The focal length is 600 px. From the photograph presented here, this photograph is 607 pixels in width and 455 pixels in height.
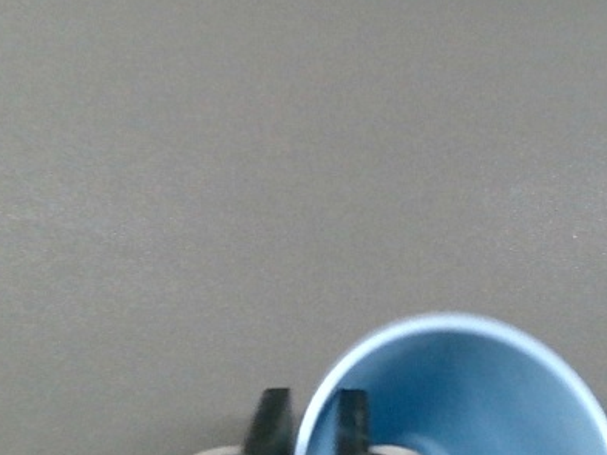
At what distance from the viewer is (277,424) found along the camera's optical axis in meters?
0.143

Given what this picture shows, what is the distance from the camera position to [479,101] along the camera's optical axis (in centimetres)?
27.8

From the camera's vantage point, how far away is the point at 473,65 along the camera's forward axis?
11.11 inches

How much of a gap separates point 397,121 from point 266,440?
17.7 cm

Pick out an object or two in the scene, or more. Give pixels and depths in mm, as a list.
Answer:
- cup (487, 404): 177 mm

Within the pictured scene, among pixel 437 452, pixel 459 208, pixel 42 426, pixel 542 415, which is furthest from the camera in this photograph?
pixel 459 208

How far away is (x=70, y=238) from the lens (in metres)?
0.260

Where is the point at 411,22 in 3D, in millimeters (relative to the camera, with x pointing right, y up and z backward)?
(53, 100, -288)

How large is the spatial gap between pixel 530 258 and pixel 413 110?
3.40 inches

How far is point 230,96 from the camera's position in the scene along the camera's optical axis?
0.277 meters

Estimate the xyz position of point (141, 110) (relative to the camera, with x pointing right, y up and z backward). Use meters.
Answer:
(-0.072, 0.053, -0.275)

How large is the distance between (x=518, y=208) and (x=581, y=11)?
0.372 feet

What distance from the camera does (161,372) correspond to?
0.246 m

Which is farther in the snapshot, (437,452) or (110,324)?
(110,324)

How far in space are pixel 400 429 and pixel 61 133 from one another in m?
0.191

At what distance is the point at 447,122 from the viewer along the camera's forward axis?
275 millimetres

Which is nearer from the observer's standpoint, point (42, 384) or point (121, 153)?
point (42, 384)

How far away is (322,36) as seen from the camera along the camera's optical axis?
285mm
